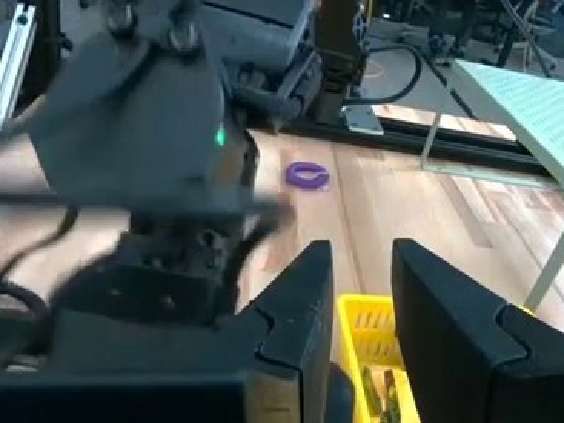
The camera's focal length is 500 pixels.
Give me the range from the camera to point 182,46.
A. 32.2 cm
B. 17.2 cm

B

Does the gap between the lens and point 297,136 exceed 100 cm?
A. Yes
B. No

B

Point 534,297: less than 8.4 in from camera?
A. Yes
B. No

B

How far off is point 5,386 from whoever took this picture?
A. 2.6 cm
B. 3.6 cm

B

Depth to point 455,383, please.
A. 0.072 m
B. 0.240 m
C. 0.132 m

A

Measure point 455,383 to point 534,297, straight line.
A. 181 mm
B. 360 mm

B

